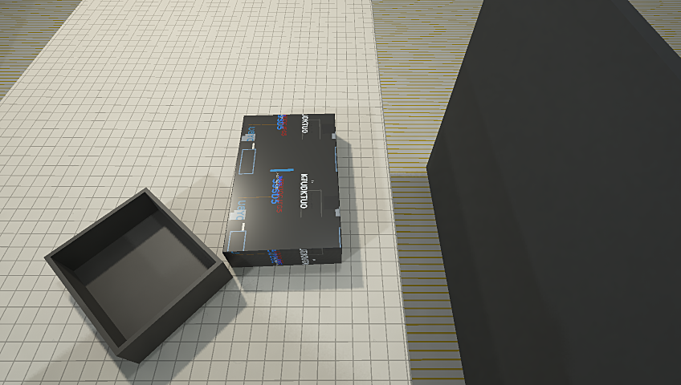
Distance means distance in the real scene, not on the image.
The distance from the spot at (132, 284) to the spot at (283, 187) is 0.183 meters.
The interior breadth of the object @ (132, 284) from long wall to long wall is 0.101 meters.
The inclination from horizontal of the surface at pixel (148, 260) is 0°.
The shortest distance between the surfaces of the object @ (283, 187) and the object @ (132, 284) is 0.006 meters.
